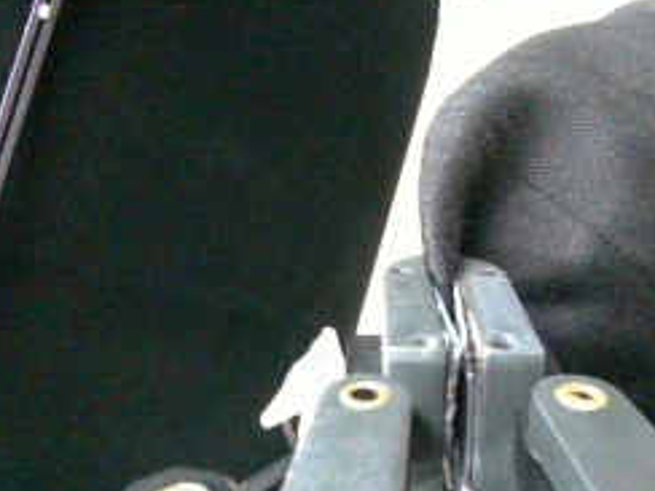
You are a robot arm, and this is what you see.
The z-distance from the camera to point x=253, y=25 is 133.5cm.
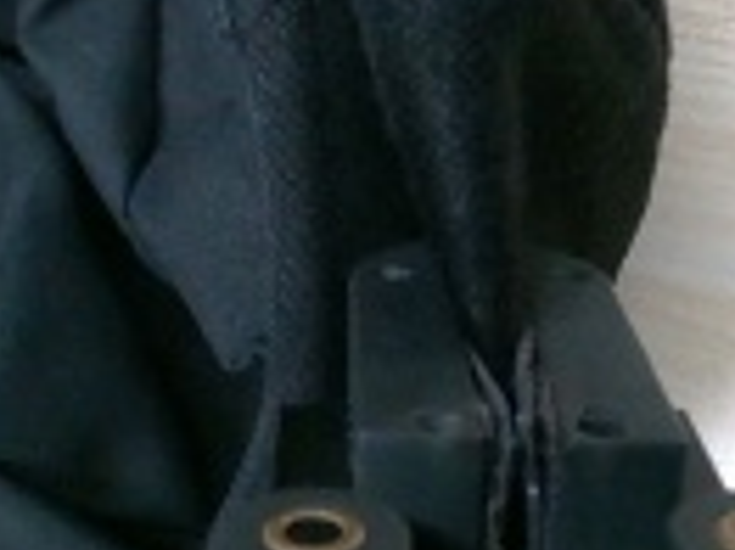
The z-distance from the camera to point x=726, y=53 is 18.5cm.
